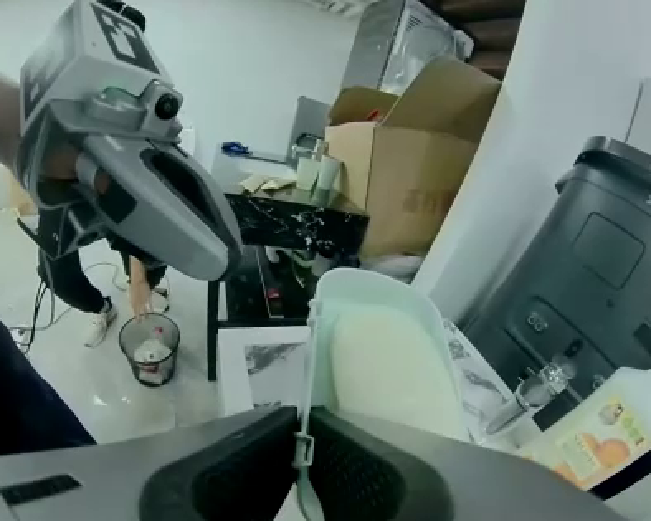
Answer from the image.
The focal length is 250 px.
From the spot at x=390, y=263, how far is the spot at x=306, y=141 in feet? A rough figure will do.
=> Best guess: 8 feet.
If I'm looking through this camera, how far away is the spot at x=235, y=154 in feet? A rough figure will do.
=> 4 feet.
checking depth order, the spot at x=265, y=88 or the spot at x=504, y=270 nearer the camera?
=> The closer one is the spot at x=504, y=270.
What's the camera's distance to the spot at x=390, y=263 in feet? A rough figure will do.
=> It's about 4 feet away.
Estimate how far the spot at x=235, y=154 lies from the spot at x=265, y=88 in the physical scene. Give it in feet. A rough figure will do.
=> ~7 feet
